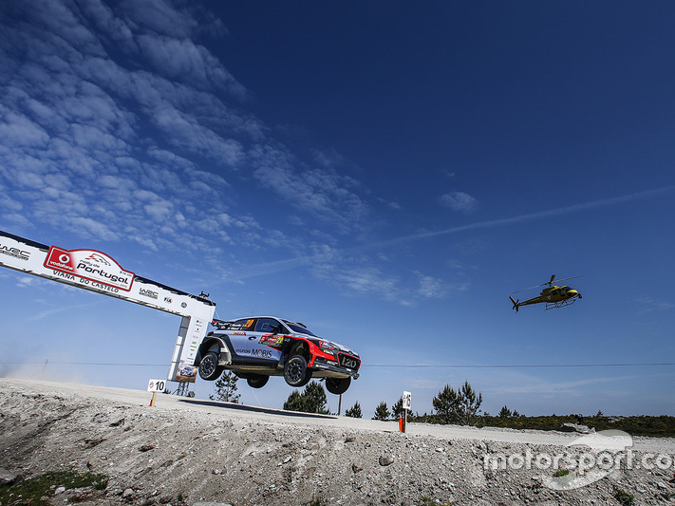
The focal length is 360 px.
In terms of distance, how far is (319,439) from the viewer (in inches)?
311

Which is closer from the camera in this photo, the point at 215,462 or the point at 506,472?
the point at 506,472

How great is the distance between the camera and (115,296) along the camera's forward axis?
19.1 metres

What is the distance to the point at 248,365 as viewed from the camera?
41.1 ft

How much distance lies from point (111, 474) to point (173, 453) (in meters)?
1.38

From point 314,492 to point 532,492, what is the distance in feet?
11.8

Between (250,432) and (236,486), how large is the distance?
5.03 feet

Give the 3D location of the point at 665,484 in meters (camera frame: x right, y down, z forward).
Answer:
(4.82, 3.43, 5.37)

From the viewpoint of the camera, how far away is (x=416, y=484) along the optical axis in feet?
20.0

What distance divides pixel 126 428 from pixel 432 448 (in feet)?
26.5

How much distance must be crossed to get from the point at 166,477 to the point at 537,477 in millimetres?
7299

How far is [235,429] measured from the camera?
28.9 ft

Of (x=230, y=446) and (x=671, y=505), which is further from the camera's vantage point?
(x=230, y=446)

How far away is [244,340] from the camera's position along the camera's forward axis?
509 inches

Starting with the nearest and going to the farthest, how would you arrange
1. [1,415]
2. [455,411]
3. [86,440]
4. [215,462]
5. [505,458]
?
[505,458] → [215,462] → [86,440] → [1,415] → [455,411]

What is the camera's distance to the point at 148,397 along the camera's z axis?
1574 centimetres

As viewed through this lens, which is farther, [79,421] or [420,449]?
[79,421]

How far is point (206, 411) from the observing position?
36.2 ft

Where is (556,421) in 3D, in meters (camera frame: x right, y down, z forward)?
(14.06, 10.96, 23.31)

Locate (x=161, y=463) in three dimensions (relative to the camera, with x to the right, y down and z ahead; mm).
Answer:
(-4004, 4828, 8078)

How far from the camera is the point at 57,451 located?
30.4 ft

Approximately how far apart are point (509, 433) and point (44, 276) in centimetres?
2052

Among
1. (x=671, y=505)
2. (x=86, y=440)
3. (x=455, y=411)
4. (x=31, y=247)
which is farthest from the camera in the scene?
(x=455, y=411)
